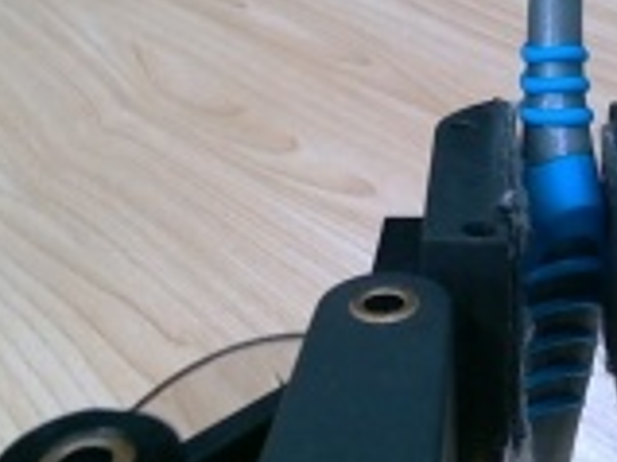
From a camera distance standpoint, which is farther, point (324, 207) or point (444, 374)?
point (324, 207)

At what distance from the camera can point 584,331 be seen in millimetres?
99

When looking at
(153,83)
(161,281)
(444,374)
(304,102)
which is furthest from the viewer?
(153,83)

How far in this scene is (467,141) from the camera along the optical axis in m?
0.094

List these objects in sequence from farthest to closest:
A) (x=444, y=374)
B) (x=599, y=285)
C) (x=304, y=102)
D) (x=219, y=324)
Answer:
1. (x=304, y=102)
2. (x=219, y=324)
3. (x=599, y=285)
4. (x=444, y=374)

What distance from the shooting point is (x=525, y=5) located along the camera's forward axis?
41.8cm

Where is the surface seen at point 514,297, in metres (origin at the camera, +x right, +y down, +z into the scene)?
(0.019, 0.006, 0.078)

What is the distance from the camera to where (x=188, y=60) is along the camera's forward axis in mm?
450

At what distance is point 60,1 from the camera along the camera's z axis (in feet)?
1.709

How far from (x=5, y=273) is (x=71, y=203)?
0.040 metres

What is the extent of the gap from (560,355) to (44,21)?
1.520 feet

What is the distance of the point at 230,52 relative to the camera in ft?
1.459

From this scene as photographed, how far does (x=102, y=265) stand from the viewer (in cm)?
36.1

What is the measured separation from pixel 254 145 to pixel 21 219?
0.101m

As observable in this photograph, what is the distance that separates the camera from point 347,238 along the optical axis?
338 millimetres

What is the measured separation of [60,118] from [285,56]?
0.365 feet

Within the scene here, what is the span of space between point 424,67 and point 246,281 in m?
0.140

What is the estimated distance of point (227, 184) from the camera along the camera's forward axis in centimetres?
37.7

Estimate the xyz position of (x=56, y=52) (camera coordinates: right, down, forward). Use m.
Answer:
(-0.132, -0.097, 0.483)

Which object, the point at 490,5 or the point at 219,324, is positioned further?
the point at 490,5

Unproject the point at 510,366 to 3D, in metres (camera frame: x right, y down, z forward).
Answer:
(0.019, 0.013, 0.079)

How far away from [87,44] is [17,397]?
22.1cm
